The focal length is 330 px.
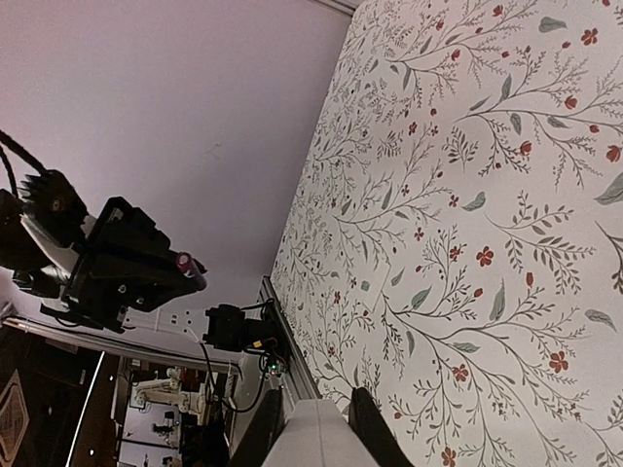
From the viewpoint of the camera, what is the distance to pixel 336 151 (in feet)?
1.939

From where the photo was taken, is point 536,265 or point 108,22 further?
point 108,22

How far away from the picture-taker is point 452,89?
0.316m

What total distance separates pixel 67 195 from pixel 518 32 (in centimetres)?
39.3

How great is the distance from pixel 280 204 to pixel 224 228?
0.489 ft

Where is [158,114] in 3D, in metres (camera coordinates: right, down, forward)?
(-0.353, -0.269, 0.670)

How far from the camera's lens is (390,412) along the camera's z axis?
0.296 m

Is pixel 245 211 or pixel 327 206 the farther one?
pixel 245 211

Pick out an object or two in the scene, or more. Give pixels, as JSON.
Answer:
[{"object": "remote control", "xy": [311, 438]}]

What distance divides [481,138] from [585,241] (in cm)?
14.1

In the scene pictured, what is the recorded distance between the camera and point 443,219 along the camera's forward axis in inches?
11.72

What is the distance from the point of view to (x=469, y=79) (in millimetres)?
291

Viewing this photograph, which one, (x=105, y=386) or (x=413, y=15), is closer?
(x=413, y=15)

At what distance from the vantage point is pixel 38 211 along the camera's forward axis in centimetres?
15.3

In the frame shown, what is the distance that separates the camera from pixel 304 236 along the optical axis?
0.648 metres

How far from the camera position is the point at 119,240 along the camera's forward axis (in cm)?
21.4

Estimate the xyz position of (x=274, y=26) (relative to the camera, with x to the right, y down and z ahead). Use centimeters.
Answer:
(-9.1, -49.4, 69.2)

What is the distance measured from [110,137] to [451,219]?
724 mm
